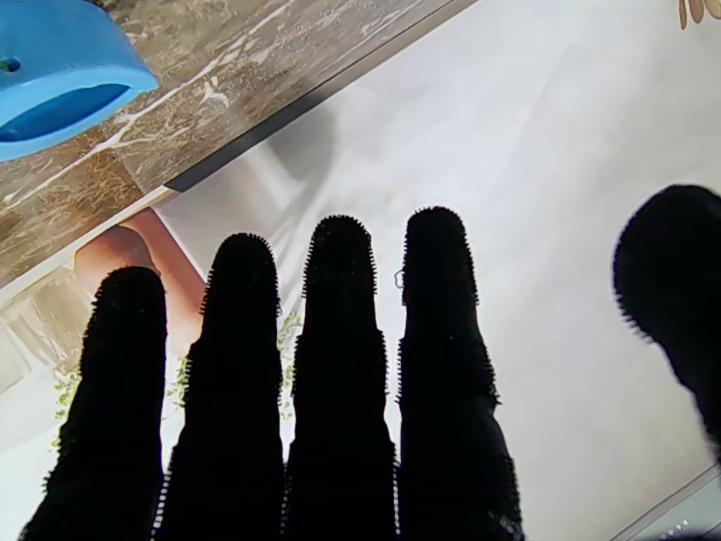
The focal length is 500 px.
> Length of the straight line joining the table at pixel (59, 164) and pixel (620, 469)?
670 millimetres
> How far would I have to move to get from pixel (608, 74) to pixel (130, 26) in a straight line?
607 millimetres
> How far is the table at pixel (59, 164) from where the picture was taken?
266 millimetres
> Estimate the real-world distance between pixel (567, 165) and pixel (200, 74).
485 millimetres
> the depth at pixel (53, 250)?
416 millimetres
> Is distance camera to pixel (567, 165) smaller than 900 millimetres? Return a boolean.
True
> how far away is pixel (620, 469) from the camera in this shot
625 millimetres
> what depth is pixel (130, 26) at
189 millimetres
